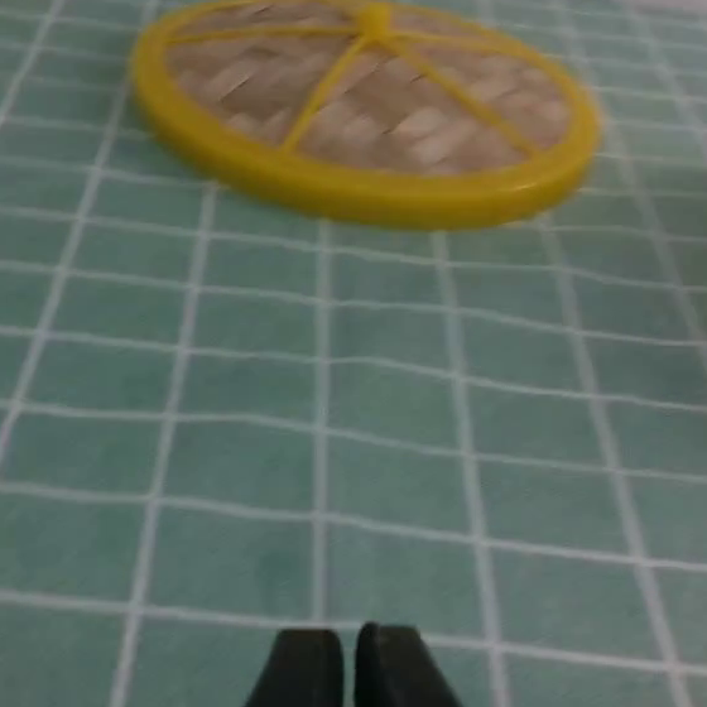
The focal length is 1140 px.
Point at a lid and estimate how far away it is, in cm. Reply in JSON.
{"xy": [357, 107], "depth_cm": 50.0}
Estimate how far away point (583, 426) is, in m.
0.388
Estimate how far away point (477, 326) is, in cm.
42.5
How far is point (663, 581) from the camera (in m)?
0.335
